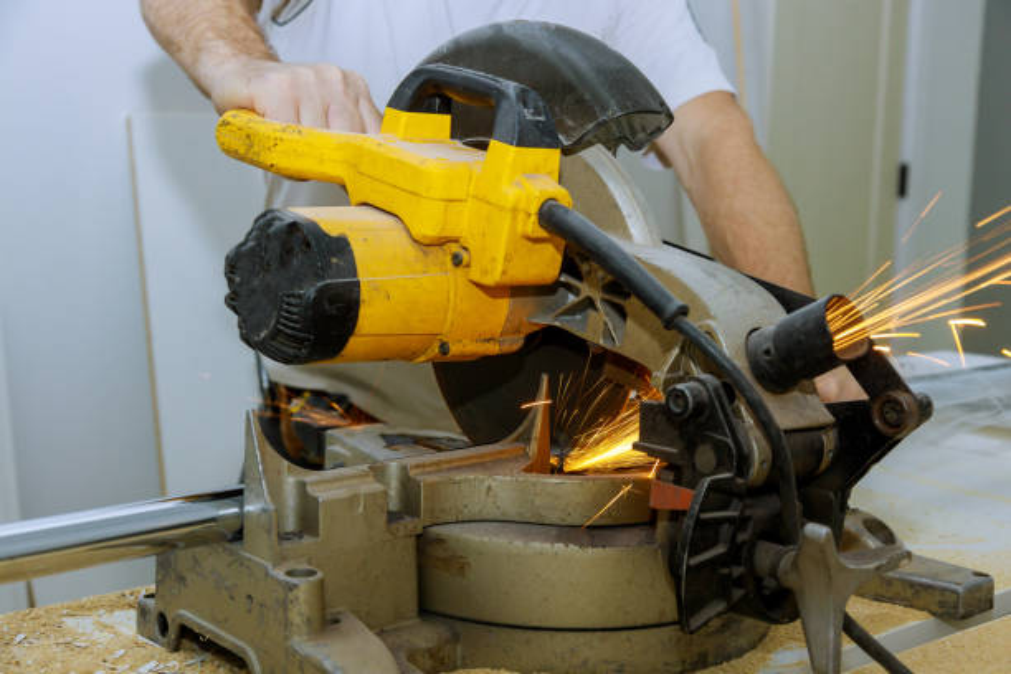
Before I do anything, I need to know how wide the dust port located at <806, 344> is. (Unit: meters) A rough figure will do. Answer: 0.05 m
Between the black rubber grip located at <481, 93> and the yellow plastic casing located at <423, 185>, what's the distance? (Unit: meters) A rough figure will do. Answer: 0.10 m
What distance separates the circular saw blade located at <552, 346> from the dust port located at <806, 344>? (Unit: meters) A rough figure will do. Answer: 0.28 m
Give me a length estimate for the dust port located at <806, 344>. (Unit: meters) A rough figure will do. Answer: 0.09 m
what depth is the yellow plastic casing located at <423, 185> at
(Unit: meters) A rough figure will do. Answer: 1.13 m
